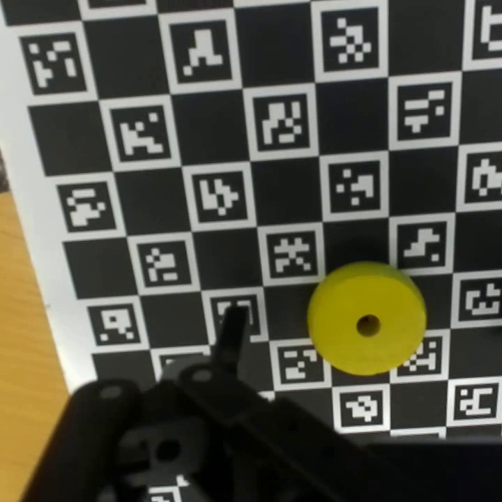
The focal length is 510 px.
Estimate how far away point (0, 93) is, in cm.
14.0
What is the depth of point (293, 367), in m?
0.172
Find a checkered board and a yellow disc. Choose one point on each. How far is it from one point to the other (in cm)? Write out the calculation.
Checkered board: pixel (257, 141), depth ≈ 14.5 cm
Yellow disc: pixel (365, 304), depth ≈ 15.3 cm
Gap across the image ≈ 5.6 cm
Depth gap = 15.3 - 14.5 = 0.8 cm
Distance = √(gap across the image² + depth gap²) = √(5.6² + 0.8²) = 5.7 cm
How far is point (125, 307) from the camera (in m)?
0.163
